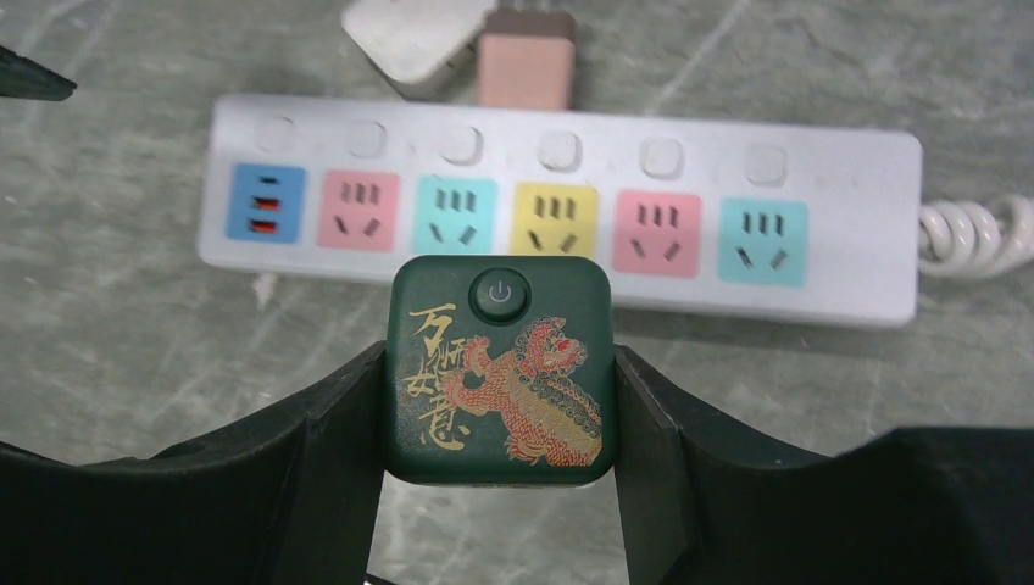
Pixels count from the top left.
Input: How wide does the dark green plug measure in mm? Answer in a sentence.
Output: Edge to edge, the dark green plug spans 54 millimeters.
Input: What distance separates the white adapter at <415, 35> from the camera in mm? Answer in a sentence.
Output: The image puts the white adapter at <415, 35> at a depth of 244 millimeters.
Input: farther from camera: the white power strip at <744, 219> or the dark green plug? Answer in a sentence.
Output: From the camera's viewpoint, the farther of the white power strip at <744, 219> and the dark green plug is the white power strip.
